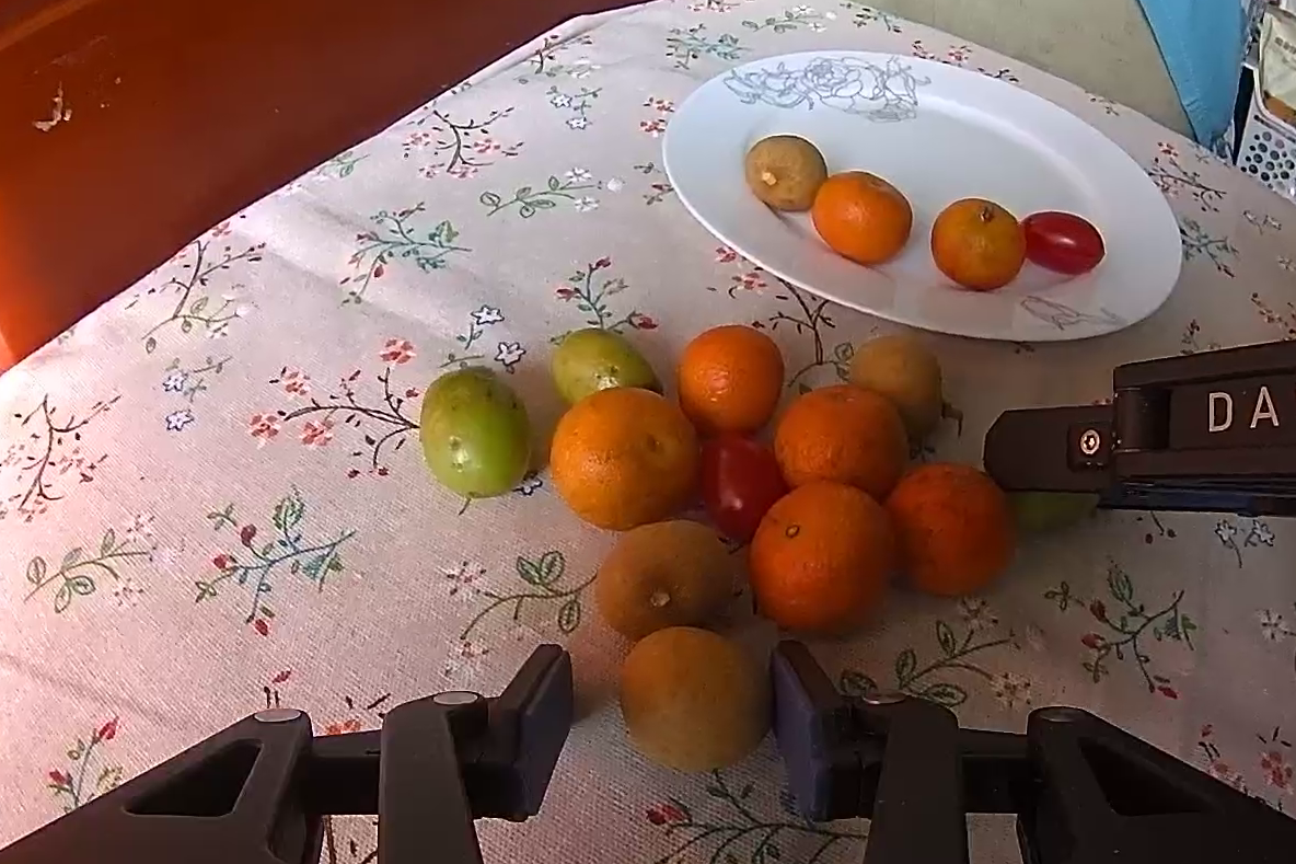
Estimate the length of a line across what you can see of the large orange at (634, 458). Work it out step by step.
Actual span ≈ 3.3 cm
Edges: (551, 458), (698, 458)
Span in the image = 698 − 551 = 147 px
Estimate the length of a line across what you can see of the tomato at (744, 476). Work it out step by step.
Actual span ≈ 2.6 cm
Edges: (744, 436), (744, 541)
Span in the image = 541 − 436 = 105 px
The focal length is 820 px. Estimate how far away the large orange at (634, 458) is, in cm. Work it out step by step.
Depth = focal length × actual span ÷ span in the image = 820 × 3.3 ÷ 147 = 18.4 cm
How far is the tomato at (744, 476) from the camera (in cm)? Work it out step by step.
Depth = focal length × actual span ÷ span in the image = 820 × 2.6 ÷ 105 = 20.3 cm
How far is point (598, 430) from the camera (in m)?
0.180
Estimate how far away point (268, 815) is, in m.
0.069
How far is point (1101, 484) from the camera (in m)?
0.149
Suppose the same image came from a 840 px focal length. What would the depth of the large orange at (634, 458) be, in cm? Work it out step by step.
Depth = focal length × actual span ÷ span in the image = 840 × 3.3 ÷ 147 = 18.9 cm
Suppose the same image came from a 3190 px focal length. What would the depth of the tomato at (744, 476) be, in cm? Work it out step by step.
Depth = focal length × actual span ÷ span in the image = 3190 × 2.6 ÷ 105 = 79.0 cm
